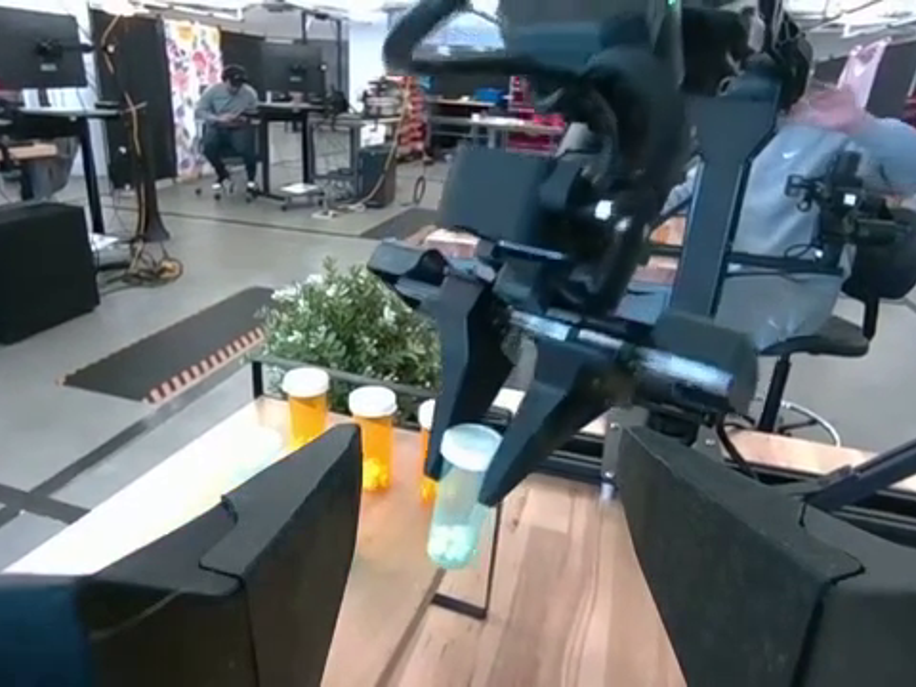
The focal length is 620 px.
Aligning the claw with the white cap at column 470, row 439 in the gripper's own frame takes 0.1 cm left and 6.4 cm down.
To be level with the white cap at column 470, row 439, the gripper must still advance 12.5 cm.
